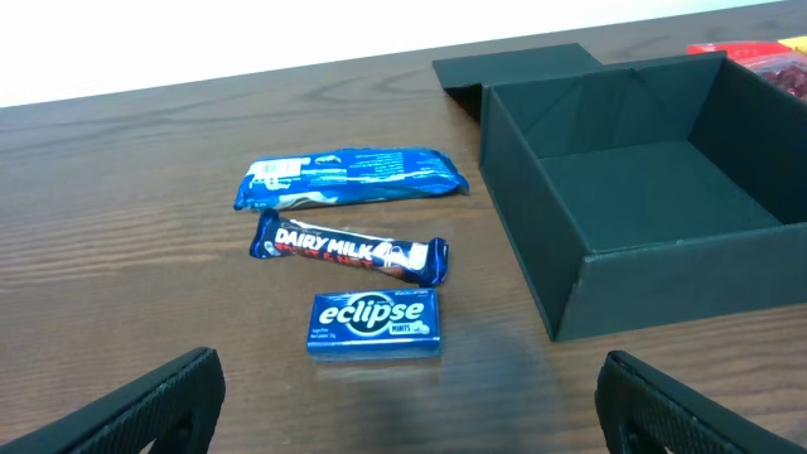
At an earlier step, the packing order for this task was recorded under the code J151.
Operator: The distance from the gripper fingertips to the Eclipse box at <376, 324> is what, in centimetres?
Robot: 14.5 centimeters
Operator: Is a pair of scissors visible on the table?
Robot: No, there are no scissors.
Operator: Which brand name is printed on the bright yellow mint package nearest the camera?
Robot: The mint package is blue, and it reads "eclipse".
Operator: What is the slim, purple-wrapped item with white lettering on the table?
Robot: It is a Dairy Milk chocolate bar.
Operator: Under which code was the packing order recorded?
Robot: J151
